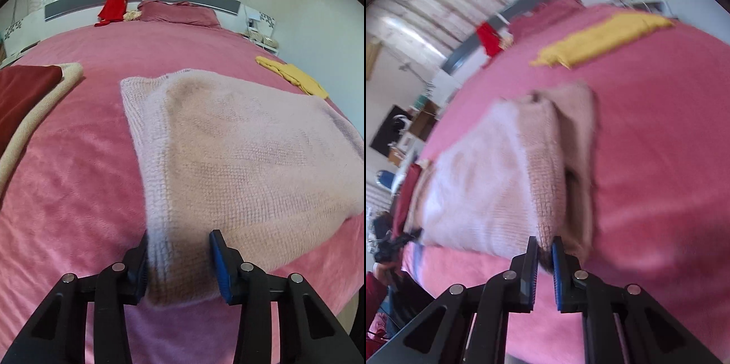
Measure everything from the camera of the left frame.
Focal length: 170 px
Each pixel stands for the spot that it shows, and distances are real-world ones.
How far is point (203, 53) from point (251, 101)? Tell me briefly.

Looks like 0.262 m.

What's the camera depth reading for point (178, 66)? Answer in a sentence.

It's about 0.274 m away.

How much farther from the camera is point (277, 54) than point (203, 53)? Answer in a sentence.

Point (277, 54) is 1.036 m farther back.

